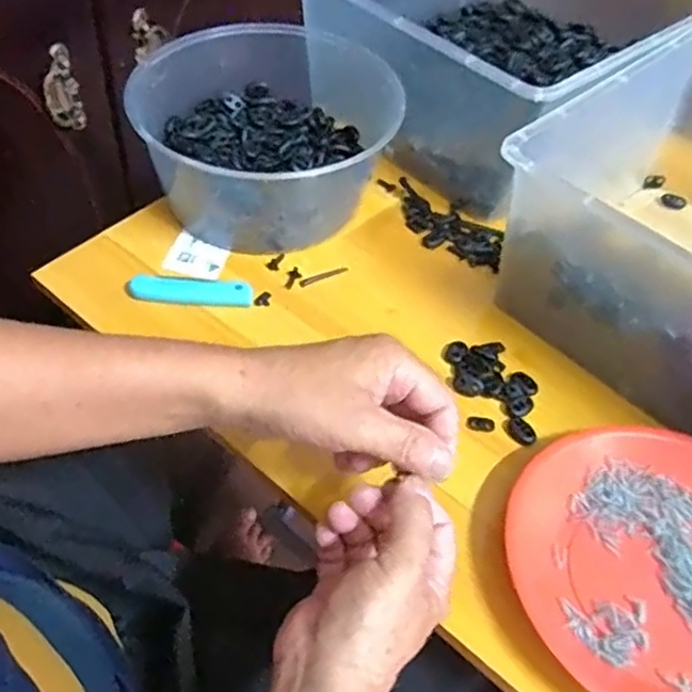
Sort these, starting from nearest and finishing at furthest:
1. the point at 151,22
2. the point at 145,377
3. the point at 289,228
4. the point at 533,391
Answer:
the point at 145,377, the point at 533,391, the point at 289,228, the point at 151,22

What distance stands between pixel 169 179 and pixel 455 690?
1.555ft

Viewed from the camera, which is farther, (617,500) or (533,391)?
(533,391)

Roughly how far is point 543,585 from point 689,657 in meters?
0.086

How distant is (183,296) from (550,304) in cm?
30.4

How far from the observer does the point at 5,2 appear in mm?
587

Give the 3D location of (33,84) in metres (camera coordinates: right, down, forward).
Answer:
(-0.302, -0.252, 0.655)

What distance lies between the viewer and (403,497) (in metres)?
0.371

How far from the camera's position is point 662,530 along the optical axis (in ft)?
1.515

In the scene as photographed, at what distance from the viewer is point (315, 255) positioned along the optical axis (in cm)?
60.6

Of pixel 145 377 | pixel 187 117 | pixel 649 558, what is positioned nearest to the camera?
pixel 145 377

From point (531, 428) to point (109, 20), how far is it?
55.6cm

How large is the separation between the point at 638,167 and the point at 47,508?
0.612 metres

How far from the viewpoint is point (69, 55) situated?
0.668 m

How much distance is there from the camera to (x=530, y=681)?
41.1cm

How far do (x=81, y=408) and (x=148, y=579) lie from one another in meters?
0.162

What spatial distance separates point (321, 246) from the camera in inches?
24.24

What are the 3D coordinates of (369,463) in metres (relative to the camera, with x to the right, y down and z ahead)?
(0.013, 0.069, 0.406)

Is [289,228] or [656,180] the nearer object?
[289,228]

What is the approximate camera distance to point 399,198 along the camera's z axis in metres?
0.664

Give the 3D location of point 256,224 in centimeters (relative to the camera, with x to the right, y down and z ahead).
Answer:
(-7.7, -10.2, 58.5)

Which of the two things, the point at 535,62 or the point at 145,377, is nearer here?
the point at 145,377

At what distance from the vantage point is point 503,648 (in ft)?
1.382
